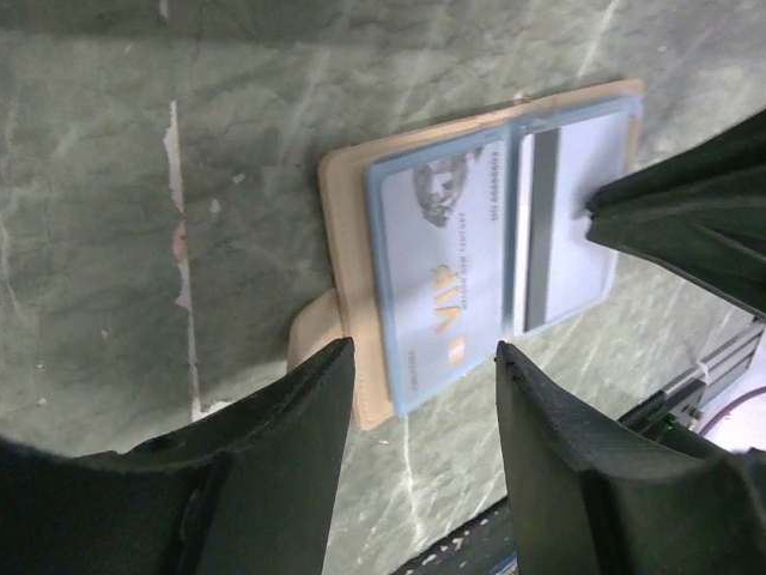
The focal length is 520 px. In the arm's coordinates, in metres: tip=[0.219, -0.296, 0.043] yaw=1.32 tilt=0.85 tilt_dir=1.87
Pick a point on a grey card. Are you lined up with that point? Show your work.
Grey card: pixel (437, 186)
Where the gripper would land, going straight down: (359, 310)
Offset right in the picture ≈ 0.031 m
Offset up in the picture ≈ 0.036 m
Picture right, in the arm's axes = (cos(yaw), sin(yaw)) = (cos(1.32), sin(1.32)) = (0.248, 0.969)
Picture up, in the arm's axes = (-sin(yaw), cos(yaw)) = (-0.969, 0.248)
Move = offset right × picture right + offset up × picture up = 0.031 × (0.248, 0.969) + 0.036 × (-0.969, 0.248) = (-0.027, 0.039) m
Target = tip + move = (0.219, -0.296) + (-0.027, 0.039) = (0.192, -0.257) m
Distance to move = √((-0.027)² + 0.039²) = 0.047 m
Lined up (within 0.02 m)? 0.047 ≥ 0.02, so no
